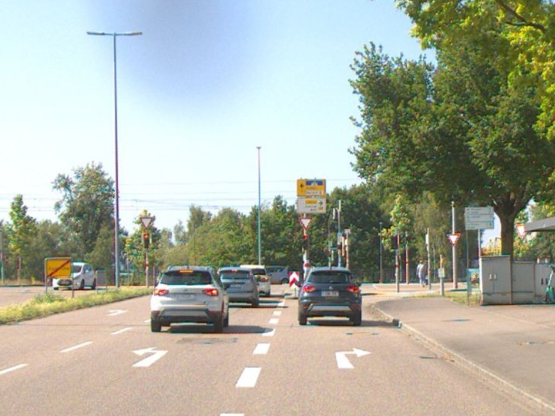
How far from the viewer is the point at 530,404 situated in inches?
568

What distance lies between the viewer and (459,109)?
4339 centimetres

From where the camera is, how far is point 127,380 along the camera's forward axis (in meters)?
17.5

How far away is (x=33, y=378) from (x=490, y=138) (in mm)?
26567

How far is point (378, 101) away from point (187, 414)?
107ft

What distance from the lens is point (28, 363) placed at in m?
20.8

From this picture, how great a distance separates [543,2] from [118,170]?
136 ft

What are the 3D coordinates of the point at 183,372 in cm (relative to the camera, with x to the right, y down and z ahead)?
(-140, 235, 1884)

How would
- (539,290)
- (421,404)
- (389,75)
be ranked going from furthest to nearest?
(389,75) > (539,290) > (421,404)

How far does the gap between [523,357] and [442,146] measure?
82.2 feet

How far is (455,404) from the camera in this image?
1436 centimetres

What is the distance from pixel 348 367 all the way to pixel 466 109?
2479 centimetres

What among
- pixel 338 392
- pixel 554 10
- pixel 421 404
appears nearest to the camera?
pixel 421 404

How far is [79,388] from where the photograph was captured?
16.3 meters

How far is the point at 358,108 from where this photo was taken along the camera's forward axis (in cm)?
4530

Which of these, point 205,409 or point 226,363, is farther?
point 226,363

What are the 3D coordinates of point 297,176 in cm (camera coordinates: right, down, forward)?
(114, -173, 7203)

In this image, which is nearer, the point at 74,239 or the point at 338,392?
the point at 338,392

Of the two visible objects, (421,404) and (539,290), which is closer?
(421,404)

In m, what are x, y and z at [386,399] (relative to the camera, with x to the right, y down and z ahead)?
(1.30, 2.19, 14.83)

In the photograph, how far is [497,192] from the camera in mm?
44534

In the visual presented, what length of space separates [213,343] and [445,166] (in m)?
19.0

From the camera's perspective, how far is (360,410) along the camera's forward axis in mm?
13806
